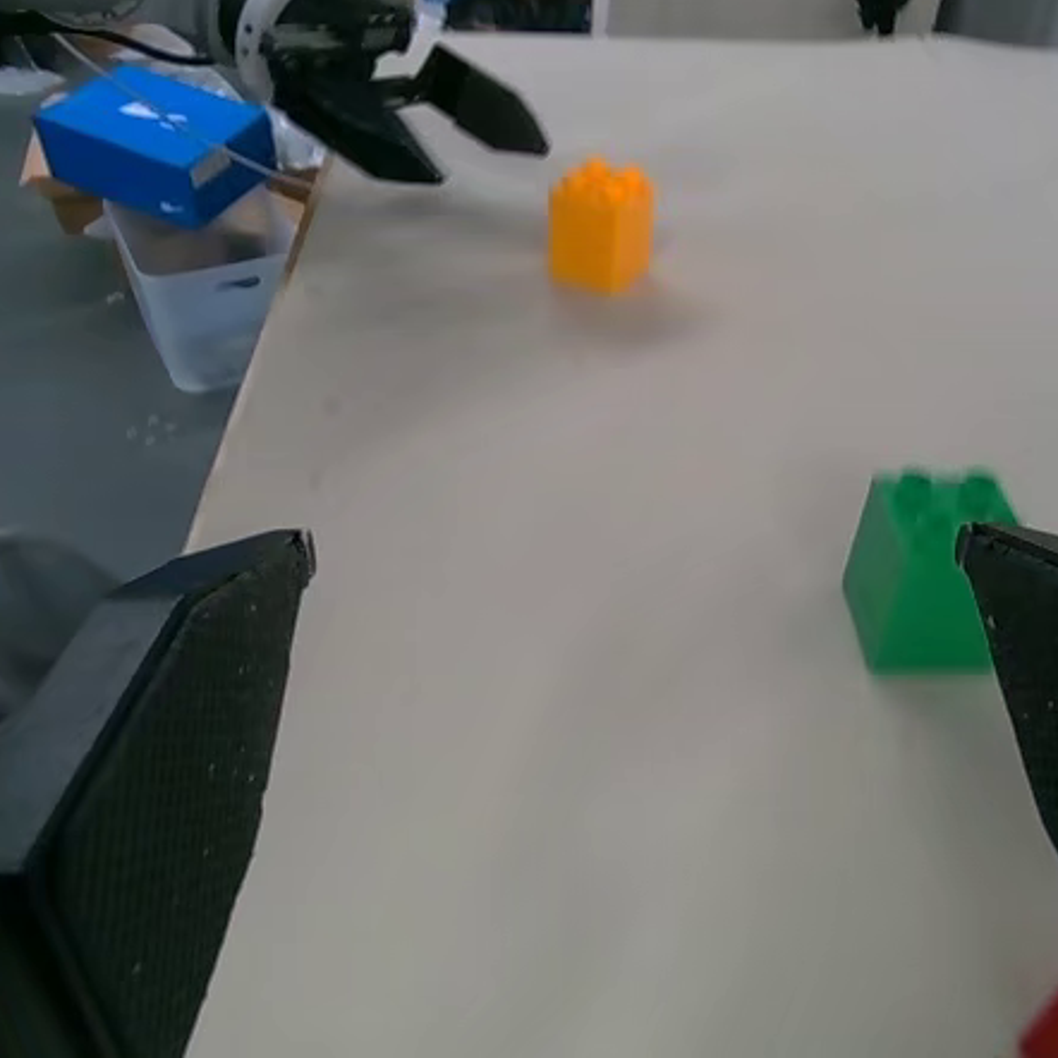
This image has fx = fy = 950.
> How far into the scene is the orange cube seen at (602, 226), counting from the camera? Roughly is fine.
14 inches, roughly.
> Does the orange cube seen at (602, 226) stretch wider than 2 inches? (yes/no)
no
